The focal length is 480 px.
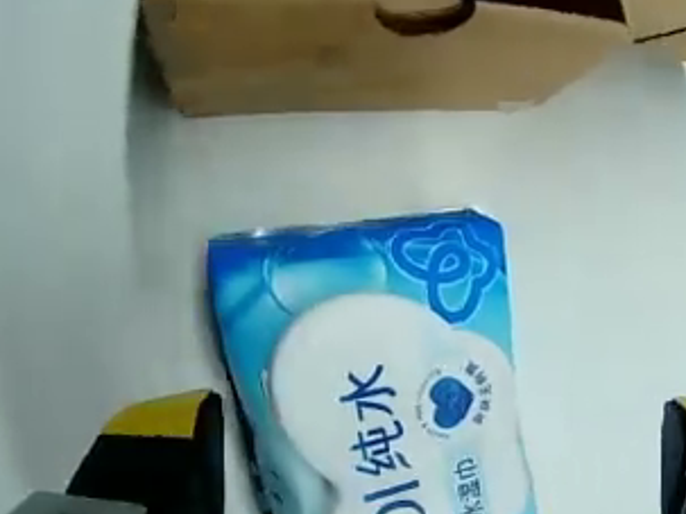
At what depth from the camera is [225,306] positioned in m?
0.143

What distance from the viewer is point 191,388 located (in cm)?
19.3

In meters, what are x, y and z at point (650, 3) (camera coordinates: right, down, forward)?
(0.115, -0.095, 0.135)

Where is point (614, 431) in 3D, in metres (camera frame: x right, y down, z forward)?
(0.146, 0.104, 0.225)

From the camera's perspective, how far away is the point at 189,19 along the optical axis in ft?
0.380

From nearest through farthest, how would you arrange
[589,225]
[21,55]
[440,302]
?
[440,302]
[21,55]
[589,225]

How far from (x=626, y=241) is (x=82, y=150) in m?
0.276

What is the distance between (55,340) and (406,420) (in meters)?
0.153

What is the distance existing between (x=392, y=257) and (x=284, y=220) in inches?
2.65

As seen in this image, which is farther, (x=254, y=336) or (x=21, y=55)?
(x=21, y=55)

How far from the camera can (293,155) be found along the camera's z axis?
20.2cm

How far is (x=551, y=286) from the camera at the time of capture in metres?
0.220

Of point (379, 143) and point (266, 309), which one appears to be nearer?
point (266, 309)

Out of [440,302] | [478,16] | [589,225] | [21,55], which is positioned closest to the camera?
[478,16]

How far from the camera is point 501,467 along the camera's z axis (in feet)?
0.472

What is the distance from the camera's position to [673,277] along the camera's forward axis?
23.4 centimetres

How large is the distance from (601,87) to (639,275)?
0.361 feet

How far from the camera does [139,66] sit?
191mm

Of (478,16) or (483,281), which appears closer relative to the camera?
(478,16)

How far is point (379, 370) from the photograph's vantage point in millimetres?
136

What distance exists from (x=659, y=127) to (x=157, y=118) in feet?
0.910

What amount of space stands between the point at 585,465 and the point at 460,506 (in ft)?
0.418

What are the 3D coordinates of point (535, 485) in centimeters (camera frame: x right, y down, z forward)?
(9.4, 12.4, 21.7)
